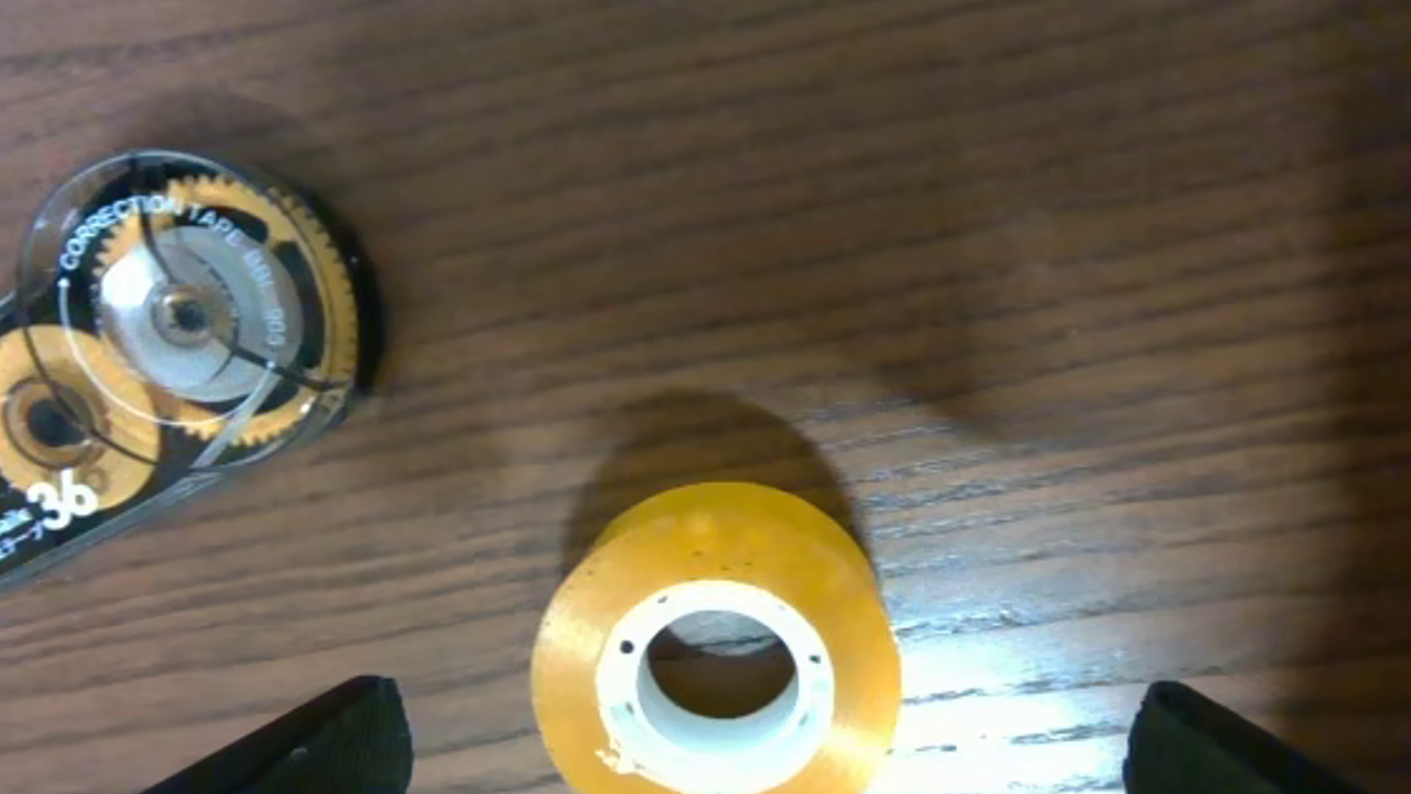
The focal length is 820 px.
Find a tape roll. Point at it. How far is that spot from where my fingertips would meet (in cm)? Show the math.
Where the fingertips would meet: pixel (753, 724), depth ≈ 9.5 cm
Tape roll: pixel (714, 785), depth ≈ 12.4 cm
Forward = object depth − fingertip depth = 12.4 − 9.5 = 2.9 cm
Right of the fingertips ≈ -0.6 cm
Down from the fingertips ≈ 2.0 cm
Total distance = √(forward² + right² + down²) = √(2.9² + (-0.6)² + 2.0²) = 3.6 cm
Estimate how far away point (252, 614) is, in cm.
14.1
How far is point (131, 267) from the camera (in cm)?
11.8
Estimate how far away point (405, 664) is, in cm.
14.2
